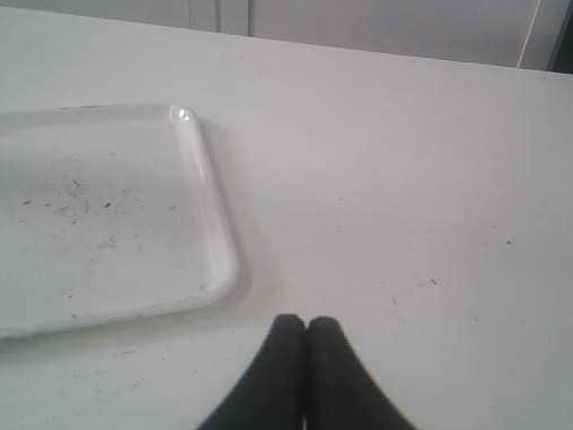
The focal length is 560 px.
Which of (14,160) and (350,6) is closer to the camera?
(14,160)

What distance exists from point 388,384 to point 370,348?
24 millimetres

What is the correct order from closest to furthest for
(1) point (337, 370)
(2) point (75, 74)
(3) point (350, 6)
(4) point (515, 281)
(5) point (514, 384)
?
(1) point (337, 370), (5) point (514, 384), (4) point (515, 281), (2) point (75, 74), (3) point (350, 6)

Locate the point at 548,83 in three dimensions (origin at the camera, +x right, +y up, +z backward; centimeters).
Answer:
(30.3, 15.2, -64.1)

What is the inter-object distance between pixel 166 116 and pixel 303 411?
452 mm

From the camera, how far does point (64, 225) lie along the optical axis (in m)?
0.390

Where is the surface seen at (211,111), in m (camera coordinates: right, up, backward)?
(-0.071, 0.099, -0.537)

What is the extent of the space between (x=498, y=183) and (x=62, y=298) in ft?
1.125

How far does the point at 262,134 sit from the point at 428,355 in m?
0.266

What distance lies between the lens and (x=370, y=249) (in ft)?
1.273

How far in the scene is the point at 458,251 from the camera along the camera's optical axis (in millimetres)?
392

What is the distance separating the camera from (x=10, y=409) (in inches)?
11.03

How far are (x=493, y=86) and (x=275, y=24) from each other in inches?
23.80

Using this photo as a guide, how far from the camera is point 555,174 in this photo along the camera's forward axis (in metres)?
0.481

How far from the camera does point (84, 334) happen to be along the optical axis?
31.8 cm

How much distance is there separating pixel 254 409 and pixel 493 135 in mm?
505

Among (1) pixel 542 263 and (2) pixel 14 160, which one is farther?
(2) pixel 14 160

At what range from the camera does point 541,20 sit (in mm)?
1038

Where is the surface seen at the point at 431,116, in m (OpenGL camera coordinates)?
(0.146, 0.099, -0.556)

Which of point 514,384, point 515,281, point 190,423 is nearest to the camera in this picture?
point 190,423

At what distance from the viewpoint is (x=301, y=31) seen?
1118 millimetres

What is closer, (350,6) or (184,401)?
(184,401)

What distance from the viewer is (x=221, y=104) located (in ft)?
1.802
